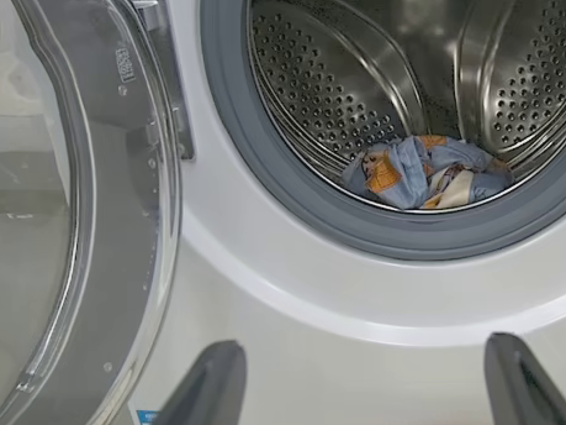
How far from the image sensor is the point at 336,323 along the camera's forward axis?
0.520 meters

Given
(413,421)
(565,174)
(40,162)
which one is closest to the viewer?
(40,162)

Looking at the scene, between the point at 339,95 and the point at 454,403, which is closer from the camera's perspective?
the point at 454,403

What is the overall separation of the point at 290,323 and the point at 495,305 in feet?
0.580

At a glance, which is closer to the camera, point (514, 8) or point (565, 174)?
point (565, 174)

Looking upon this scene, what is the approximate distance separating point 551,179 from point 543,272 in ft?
0.269

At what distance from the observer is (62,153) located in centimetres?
35.6

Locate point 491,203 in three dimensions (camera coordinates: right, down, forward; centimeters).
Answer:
(17.3, -0.7, 48.8)

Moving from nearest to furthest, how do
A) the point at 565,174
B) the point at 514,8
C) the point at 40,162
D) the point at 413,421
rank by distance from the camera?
the point at 40,162 < the point at 565,174 < the point at 413,421 < the point at 514,8

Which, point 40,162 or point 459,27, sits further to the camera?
point 459,27

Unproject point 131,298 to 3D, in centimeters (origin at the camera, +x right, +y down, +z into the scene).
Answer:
(-8.2, 4.8, 34.6)

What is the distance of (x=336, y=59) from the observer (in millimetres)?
754

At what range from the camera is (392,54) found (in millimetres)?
753

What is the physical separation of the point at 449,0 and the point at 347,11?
0.123 metres

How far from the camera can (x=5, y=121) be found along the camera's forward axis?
323mm

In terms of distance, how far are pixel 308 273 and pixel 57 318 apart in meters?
0.213

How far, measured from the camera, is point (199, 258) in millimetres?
502

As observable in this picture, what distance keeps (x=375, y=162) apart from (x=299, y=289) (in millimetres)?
145

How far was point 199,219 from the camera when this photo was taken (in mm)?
504

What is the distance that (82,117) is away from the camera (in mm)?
360

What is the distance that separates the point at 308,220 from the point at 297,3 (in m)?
0.348

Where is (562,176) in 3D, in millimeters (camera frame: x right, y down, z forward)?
(213, -28, 438)

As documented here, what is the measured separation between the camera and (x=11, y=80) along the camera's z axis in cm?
32.1
